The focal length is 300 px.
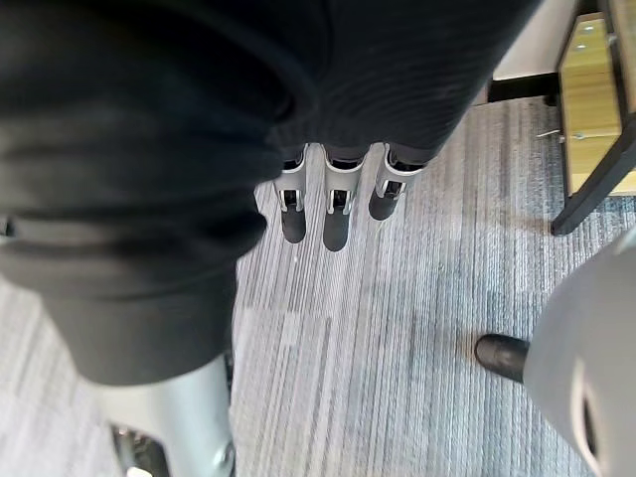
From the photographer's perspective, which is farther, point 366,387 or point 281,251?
point 281,251

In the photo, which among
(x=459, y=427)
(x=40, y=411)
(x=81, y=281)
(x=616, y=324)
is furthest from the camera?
(x=40, y=411)

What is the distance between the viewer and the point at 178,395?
0.179 ft

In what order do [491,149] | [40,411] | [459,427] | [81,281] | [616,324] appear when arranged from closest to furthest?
[81,281] → [616,324] → [459,427] → [491,149] → [40,411]

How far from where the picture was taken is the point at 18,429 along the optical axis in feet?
2.90

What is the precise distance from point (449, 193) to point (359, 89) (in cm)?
60.1

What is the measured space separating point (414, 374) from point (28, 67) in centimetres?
60.0

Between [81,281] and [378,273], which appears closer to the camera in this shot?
[81,281]

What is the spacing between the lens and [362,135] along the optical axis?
0.252 ft

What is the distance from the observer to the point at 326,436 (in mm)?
556

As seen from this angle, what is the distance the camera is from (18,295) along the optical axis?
107.2 cm

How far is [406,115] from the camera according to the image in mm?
71

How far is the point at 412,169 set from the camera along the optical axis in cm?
12.0

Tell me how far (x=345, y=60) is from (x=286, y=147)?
24 mm

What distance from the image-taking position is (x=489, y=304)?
0.52m

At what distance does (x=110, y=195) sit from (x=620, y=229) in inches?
27.45

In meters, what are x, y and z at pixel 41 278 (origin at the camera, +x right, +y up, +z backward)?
(-0.038, -0.004, -0.043)

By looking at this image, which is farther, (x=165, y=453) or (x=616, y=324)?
(x=616, y=324)

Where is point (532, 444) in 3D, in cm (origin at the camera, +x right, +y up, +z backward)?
(34.4, -30.3, -45.6)

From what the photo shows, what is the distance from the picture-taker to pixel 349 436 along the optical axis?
21.36 inches

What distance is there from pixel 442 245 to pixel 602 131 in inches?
10.83

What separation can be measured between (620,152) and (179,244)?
0.42m

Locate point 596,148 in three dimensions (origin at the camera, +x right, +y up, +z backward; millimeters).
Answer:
(408, 141, -421)
